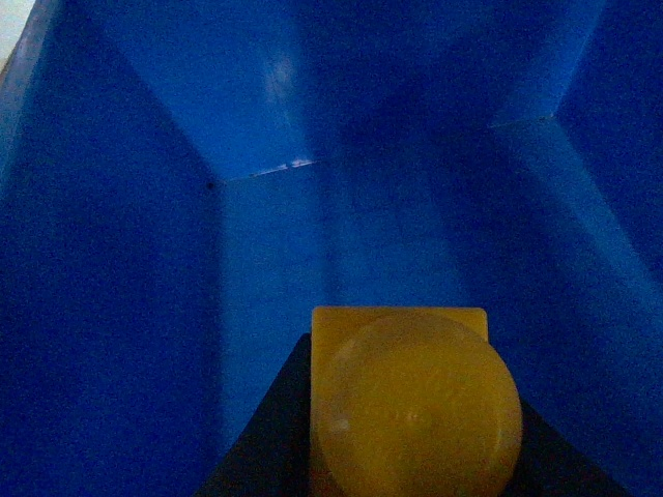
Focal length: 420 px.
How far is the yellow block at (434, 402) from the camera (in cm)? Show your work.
True size ≈ 3.3 cm
Edge pixels: (312, 402), (518, 402)
Size in the image = 518 − 312 = 206 px
Depth = focal length × true size / size in the image = 420 × 3.3 / 206 = 6.7 cm
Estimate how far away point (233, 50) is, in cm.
26.8
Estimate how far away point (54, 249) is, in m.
0.176
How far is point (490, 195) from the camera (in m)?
0.320
